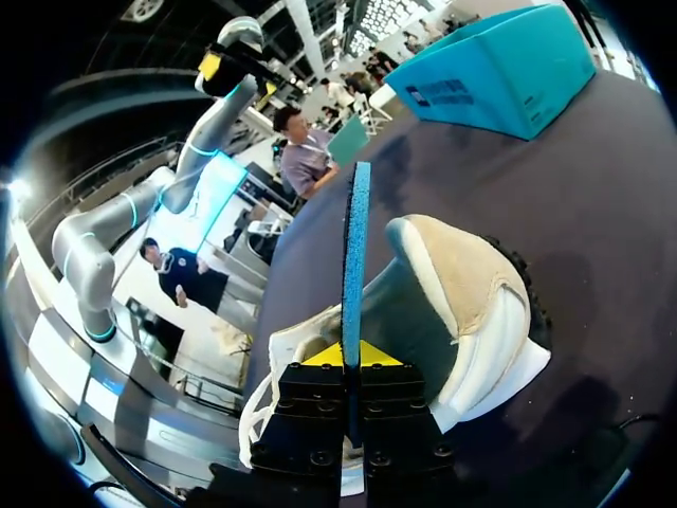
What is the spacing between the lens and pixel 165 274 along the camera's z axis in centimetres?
141.8

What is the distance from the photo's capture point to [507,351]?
7.8cm

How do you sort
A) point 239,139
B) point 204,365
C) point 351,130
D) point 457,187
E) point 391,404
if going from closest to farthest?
1. point 391,404
2. point 457,187
3. point 351,130
4. point 204,365
5. point 239,139

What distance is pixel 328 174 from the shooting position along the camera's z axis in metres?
1.45

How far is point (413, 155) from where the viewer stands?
1.239ft

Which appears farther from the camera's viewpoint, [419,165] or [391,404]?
[419,165]

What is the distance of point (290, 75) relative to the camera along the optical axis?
16.648 feet

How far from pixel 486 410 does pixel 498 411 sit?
1.6cm

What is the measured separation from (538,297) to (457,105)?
0.999 feet

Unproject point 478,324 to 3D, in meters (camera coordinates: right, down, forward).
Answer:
(0.051, 0.026, 0.078)

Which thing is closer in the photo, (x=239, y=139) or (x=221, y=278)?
(x=221, y=278)

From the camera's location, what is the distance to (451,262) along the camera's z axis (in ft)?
0.28

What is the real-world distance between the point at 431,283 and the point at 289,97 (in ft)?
24.81

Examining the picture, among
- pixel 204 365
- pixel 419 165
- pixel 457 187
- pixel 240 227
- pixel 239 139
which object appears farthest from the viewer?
pixel 239 139

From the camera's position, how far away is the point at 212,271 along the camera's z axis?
1724 millimetres

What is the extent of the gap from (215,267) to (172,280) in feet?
4.37

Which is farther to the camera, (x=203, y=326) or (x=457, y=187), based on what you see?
(x=203, y=326)

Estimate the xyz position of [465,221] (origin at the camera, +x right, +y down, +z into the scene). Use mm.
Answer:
(116, -40, 207)

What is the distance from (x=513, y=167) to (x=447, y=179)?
0.313 feet

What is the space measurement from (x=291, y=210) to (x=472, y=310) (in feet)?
15.99

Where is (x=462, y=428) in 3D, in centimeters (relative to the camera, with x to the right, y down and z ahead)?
(7.5, 11.5, 10.6)

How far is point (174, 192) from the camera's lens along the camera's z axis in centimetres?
48.4

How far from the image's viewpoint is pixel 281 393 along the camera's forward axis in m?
0.07
